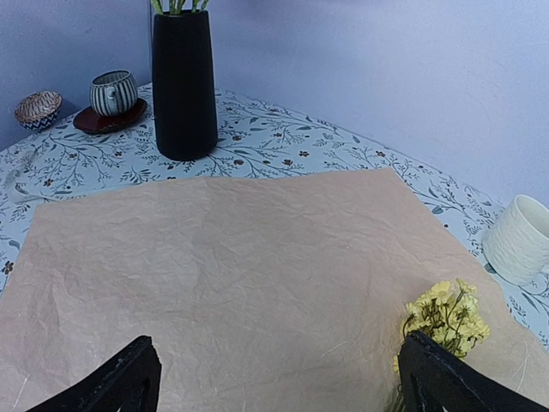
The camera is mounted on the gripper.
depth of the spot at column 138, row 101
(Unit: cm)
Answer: 53.7 centimetres
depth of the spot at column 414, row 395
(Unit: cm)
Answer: 8.0 centimetres
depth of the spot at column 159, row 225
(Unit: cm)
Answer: 31.4 centimetres
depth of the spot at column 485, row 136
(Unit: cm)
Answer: 39.6 centimetres
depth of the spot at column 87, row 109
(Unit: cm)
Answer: 51.2 centimetres
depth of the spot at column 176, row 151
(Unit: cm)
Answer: 40.8 centimetres
